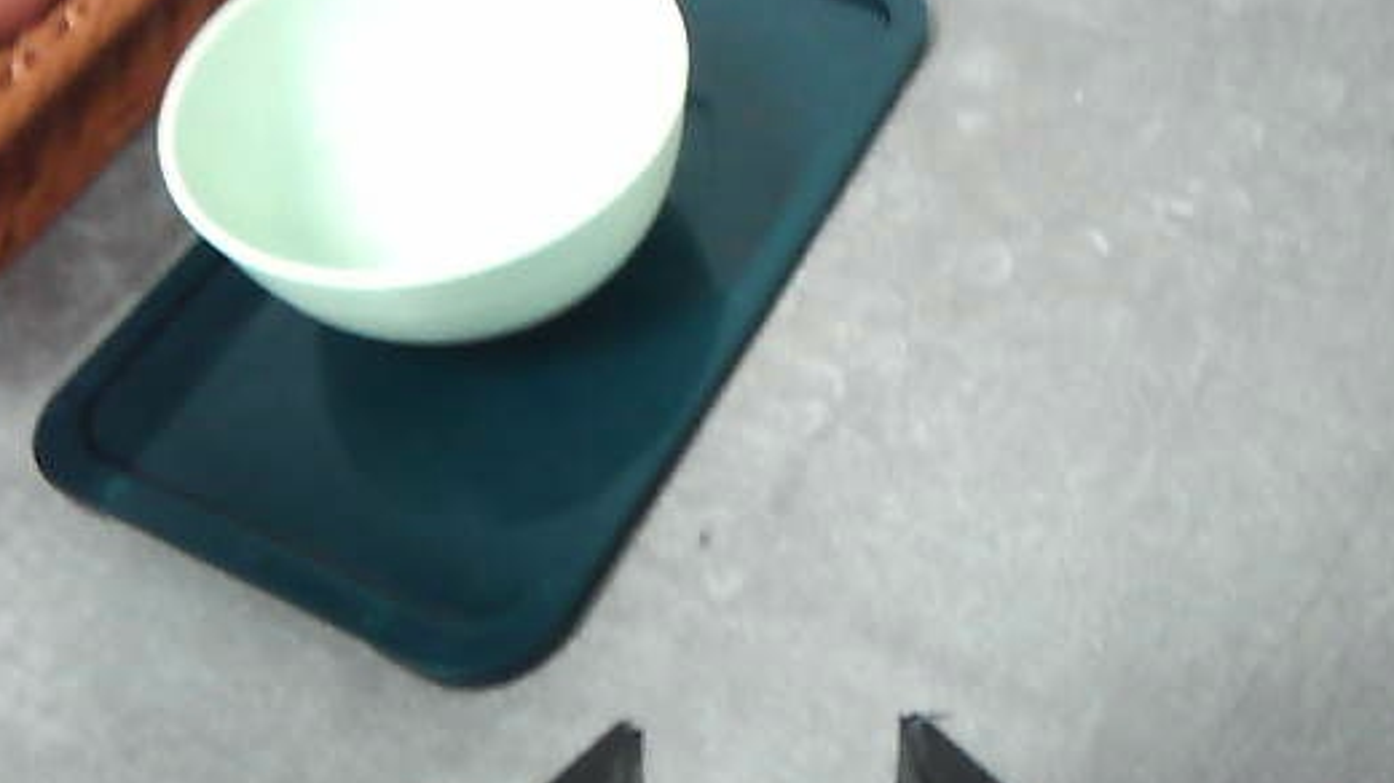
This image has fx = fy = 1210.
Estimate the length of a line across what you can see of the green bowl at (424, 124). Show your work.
Real size ≈ 12.8 cm
Edges: (159, 124), (679, 124)
Size in pixels = 679 - 159 = 520 px
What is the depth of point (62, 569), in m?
0.314
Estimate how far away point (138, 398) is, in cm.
33.5
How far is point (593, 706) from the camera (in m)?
0.287
